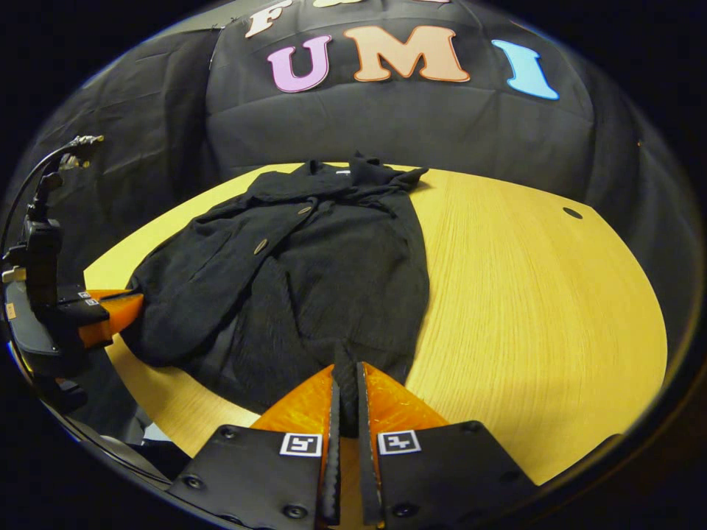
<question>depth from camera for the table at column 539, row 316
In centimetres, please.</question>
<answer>Around 17.5 cm</answer>
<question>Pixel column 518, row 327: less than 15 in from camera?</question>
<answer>Yes</answer>
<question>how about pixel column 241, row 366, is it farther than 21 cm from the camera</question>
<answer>No</answer>
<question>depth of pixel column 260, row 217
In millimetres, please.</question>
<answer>Around 308 mm</answer>
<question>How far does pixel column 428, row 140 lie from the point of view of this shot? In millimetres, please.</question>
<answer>Around 600 mm</answer>
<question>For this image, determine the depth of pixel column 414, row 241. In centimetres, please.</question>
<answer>Around 26.2 cm</answer>
